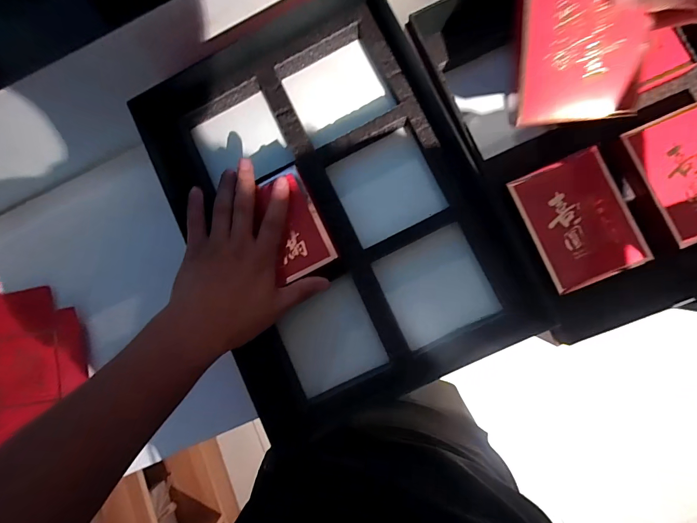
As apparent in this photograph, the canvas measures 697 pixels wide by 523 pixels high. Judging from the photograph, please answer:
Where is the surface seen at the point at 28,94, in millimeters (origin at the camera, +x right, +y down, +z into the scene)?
(-314, -163, 353)

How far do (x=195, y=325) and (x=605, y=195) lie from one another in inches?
14.97

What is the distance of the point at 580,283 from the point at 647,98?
200 mm

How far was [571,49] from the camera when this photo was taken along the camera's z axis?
28.5 centimetres

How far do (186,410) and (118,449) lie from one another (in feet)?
0.877

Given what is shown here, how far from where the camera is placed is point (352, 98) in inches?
15.03

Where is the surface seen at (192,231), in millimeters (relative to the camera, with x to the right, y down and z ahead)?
(-134, -26, 317)

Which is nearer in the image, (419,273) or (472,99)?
(419,273)

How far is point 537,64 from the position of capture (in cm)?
29.6

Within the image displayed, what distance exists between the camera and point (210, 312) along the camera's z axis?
0.927 ft

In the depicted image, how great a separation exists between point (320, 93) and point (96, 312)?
1.307ft

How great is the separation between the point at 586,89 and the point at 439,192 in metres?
0.142

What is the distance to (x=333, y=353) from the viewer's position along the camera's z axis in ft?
1.223

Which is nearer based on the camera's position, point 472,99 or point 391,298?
point 391,298

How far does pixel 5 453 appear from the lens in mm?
212

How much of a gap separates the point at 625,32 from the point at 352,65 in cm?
23.4

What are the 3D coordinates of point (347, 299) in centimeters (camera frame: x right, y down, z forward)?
(-0.1, 3.7, 36.5)

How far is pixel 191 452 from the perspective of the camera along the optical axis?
1.172m

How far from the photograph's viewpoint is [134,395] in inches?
9.76

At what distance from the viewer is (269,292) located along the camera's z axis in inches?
12.49

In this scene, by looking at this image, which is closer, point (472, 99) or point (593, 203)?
point (593, 203)
